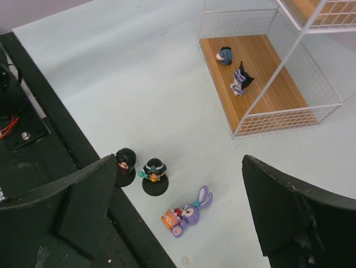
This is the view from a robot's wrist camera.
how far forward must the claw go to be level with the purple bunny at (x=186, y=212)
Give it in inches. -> 1.6 inches
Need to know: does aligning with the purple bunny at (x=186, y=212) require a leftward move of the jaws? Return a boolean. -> false
